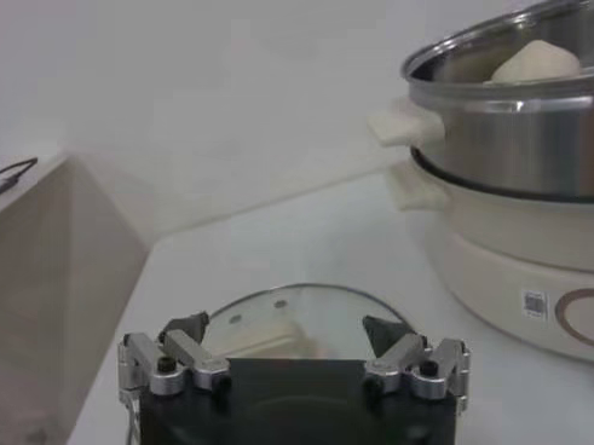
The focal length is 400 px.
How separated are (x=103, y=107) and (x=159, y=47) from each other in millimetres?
134

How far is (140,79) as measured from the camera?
60.5cm

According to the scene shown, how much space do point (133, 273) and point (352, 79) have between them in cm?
54.1

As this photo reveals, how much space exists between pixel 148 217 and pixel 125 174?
8.8 cm

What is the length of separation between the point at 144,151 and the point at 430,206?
19.83 inches

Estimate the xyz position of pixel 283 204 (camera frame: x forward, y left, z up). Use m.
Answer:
(0.690, 0.025, 0.030)

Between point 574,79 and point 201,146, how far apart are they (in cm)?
54.7

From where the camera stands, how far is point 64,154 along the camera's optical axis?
642 millimetres

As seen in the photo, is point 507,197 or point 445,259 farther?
point 445,259

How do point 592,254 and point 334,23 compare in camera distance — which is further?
point 334,23

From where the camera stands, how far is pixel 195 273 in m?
0.579

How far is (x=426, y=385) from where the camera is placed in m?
0.149

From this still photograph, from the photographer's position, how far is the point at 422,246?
493 mm

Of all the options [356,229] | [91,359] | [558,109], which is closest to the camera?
[558,109]

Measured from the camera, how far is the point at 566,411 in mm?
289

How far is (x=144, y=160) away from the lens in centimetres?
66.6

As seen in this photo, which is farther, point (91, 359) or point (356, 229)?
point (91, 359)

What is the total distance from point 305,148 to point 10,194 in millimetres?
436

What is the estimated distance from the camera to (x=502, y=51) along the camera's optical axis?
41.0 centimetres

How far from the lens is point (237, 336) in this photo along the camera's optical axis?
0.333 metres

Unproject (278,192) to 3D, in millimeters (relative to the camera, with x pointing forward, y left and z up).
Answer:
(708, 34, 52)

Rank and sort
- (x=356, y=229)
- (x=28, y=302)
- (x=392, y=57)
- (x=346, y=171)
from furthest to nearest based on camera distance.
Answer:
(x=28, y=302) → (x=346, y=171) → (x=392, y=57) → (x=356, y=229)

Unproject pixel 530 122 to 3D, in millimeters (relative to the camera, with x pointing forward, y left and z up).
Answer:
(232, -131, 56)
